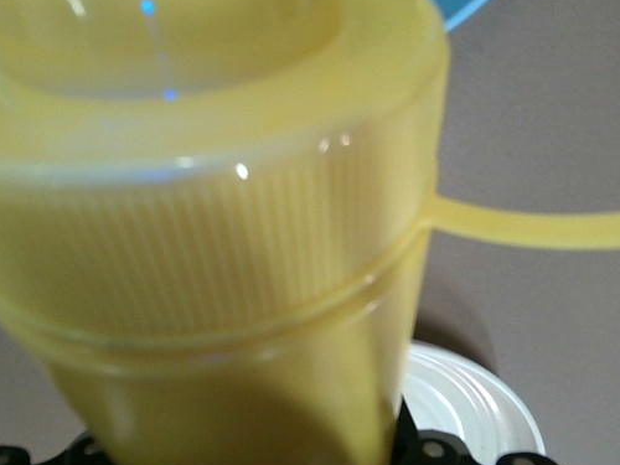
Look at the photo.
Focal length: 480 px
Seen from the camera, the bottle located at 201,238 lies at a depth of 11.0 cm.
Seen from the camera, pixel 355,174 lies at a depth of 13.1 cm.
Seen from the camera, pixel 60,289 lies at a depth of 11.2 cm.
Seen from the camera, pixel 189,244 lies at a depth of 10.9 cm.
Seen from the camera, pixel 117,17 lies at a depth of 13.2 cm.
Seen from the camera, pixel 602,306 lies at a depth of 22.9 cm.
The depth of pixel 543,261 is 21.5 cm.
